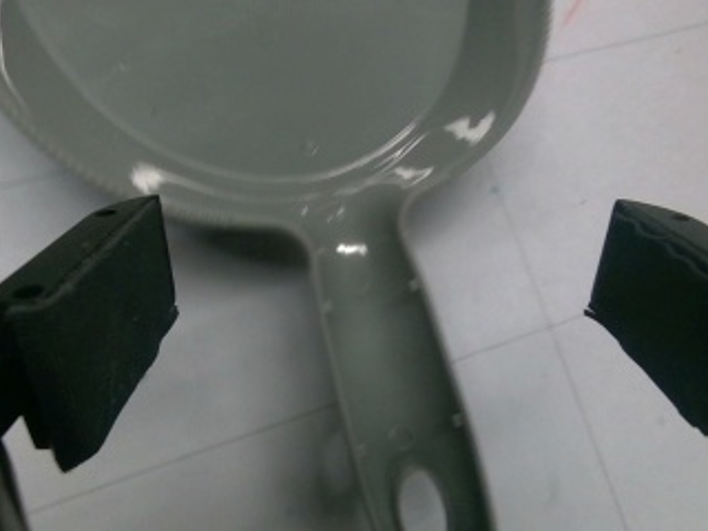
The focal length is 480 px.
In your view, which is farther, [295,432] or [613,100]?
[613,100]

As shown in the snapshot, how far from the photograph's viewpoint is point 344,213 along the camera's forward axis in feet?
0.49

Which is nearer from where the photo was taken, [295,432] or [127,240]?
[127,240]

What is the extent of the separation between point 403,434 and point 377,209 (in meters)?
0.07

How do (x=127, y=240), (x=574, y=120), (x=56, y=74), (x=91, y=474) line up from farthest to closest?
(x=574, y=120) > (x=56, y=74) > (x=91, y=474) > (x=127, y=240)

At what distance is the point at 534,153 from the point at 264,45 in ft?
0.34

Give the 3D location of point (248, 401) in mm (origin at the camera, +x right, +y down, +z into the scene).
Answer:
(-31, 40, 141)

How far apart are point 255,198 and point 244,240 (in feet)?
0.05

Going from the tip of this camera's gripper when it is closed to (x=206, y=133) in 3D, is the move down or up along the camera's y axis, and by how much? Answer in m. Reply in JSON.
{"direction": "up", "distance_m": 0.038}

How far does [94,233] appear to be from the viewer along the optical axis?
0.08 m

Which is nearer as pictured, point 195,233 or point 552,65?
point 195,233

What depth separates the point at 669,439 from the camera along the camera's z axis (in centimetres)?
15.7

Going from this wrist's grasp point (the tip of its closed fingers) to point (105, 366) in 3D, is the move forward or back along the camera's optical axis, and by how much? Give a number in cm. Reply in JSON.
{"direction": "back", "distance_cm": 3.6}

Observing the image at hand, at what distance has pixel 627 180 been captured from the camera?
174 mm

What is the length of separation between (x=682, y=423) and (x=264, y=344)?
0.14 meters

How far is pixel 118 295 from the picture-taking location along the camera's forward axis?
75mm

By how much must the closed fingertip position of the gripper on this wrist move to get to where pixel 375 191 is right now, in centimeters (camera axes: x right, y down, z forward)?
(0.2, -1.9, 4.8)

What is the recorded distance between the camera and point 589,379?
15.7cm

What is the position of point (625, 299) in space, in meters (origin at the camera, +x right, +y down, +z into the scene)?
(0.048, 0.006, 0.085)

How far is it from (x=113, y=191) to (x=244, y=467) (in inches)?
3.55

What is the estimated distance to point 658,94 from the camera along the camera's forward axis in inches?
7.21

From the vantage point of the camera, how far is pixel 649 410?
0.16 metres

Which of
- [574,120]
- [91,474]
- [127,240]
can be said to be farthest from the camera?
[574,120]

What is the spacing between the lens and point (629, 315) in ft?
0.28

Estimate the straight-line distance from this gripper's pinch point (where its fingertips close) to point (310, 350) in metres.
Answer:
0.05

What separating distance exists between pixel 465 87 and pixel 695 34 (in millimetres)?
102

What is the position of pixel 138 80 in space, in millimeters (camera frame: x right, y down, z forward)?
(-70, -60, 156)
